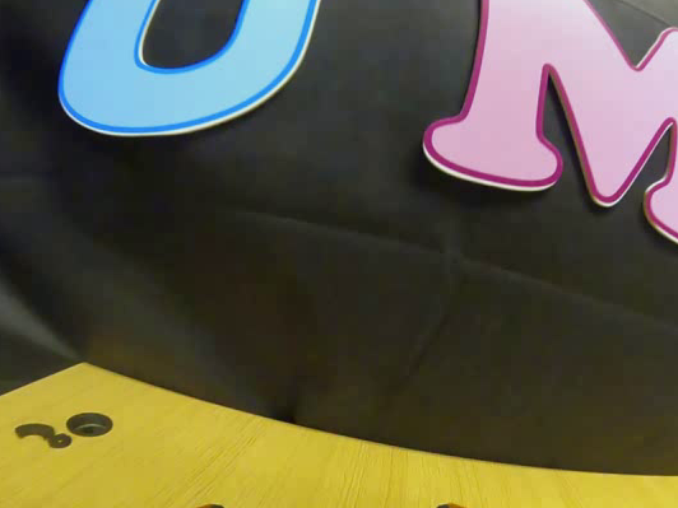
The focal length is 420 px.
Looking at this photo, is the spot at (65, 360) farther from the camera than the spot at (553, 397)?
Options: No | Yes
Yes
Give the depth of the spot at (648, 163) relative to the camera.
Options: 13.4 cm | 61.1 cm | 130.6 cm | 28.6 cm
28.6 cm
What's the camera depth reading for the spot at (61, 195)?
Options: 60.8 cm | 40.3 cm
40.3 cm
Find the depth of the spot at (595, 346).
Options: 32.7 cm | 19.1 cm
32.7 cm
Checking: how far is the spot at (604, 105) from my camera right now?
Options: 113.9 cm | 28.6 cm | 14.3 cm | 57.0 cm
28.6 cm
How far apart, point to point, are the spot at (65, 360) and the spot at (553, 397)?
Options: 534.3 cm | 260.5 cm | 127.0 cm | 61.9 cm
61.9 cm
